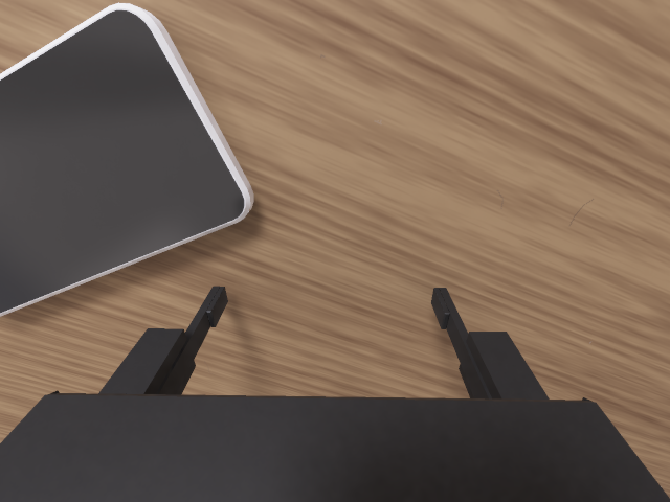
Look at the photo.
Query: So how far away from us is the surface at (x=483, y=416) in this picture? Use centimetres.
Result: 6.7 cm
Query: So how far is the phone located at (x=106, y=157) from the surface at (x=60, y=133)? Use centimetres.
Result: 1.6 cm
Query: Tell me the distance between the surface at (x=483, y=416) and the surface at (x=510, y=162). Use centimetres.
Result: 9.4 cm
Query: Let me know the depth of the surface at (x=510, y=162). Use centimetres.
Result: 12.0 cm
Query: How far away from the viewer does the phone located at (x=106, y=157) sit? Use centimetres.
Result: 11.6 cm
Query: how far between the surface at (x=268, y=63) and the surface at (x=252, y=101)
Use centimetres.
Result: 1.4 cm
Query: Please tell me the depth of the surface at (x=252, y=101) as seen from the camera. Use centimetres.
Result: 11.3 cm
